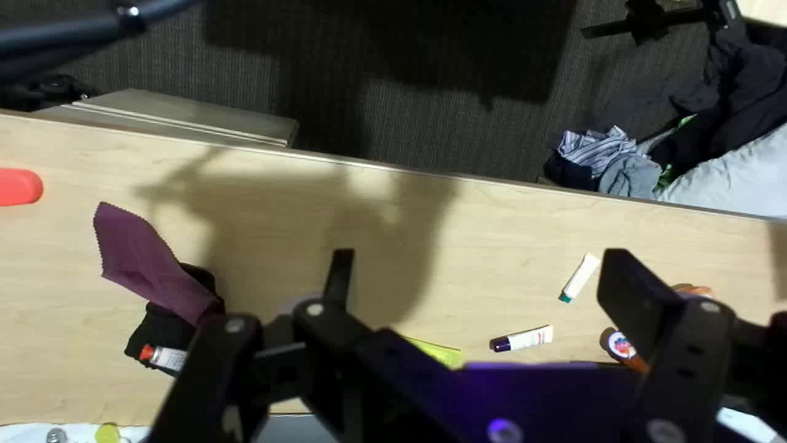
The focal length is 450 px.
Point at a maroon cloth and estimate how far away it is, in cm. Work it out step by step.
Position in the image: (140, 265)
Opposite edges: (96, 233), (222, 300)
Span in pixels = sqrt((222 - 96)**2 + (300 - 233)**2) = 143 px
True span ~ 15.5 cm
Distance = focal length * true span / span in pixels = 450 * 15.5 / 143 = 48.8 cm
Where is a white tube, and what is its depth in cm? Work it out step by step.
Position in the image: (591, 262)
Opposite edges: (563, 301), (594, 257)
Span in pixels = sqrt((594 - 563)**2 + (301 - 257)**2) = 54 px
True span ~ 7.0 cm
Distance = focal length * true span / span in pixels = 450 * 7.0 / 54 = 58.3 cm
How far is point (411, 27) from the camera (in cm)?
117.2
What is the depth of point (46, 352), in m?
0.53
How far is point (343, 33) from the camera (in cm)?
115.5
